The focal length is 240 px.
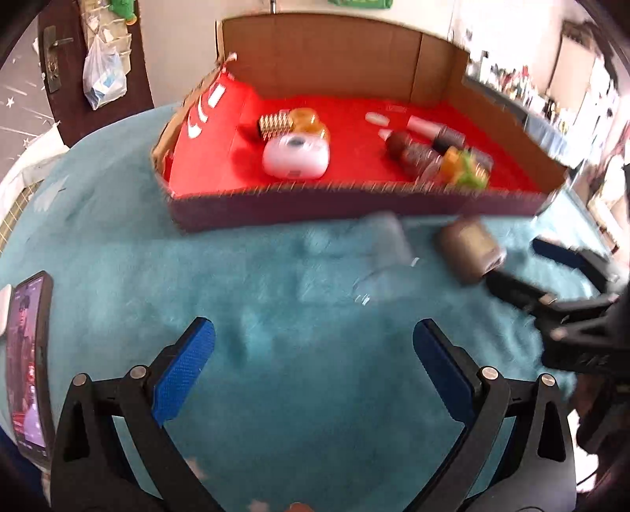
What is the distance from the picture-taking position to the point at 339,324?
0.402 ft

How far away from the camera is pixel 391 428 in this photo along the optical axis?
0.09m

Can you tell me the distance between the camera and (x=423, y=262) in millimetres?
149

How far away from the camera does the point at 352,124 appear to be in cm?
25.4

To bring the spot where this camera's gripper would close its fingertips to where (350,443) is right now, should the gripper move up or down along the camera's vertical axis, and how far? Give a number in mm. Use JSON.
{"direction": "down", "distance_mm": 54}

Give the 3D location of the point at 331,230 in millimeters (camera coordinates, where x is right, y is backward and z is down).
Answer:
(12, -160, -14)

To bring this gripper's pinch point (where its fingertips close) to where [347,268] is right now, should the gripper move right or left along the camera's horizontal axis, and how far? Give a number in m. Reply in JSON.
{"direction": "right", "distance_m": 0.020}

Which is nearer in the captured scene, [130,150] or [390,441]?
[390,441]

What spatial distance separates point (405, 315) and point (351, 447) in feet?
0.25

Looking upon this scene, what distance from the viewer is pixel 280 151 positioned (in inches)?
6.64

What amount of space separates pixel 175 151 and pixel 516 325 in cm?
24.7

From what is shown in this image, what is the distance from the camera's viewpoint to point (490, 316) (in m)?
0.13

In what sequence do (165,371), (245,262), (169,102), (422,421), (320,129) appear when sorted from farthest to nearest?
1. (169,102)
2. (320,129)
3. (245,262)
4. (422,421)
5. (165,371)

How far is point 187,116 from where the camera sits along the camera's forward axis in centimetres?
14.0

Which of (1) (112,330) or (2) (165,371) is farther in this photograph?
(1) (112,330)

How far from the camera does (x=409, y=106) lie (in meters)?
0.32

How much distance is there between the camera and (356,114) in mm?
276

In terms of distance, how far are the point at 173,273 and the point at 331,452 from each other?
0.13 meters

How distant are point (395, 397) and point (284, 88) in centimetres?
37.2

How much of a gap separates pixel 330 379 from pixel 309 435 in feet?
0.10

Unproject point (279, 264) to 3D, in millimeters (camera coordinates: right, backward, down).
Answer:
(-20, -142, 8)

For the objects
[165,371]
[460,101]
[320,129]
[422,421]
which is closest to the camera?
[165,371]

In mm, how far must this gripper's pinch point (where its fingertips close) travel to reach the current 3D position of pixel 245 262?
50

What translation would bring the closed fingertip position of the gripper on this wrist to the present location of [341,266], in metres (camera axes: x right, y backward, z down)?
(0.017, -0.013, -0.026)

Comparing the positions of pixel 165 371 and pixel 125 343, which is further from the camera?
pixel 125 343

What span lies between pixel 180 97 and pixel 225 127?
4.317 ft

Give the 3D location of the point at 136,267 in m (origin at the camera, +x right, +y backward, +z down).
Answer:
(-0.119, -0.132, 0.011)
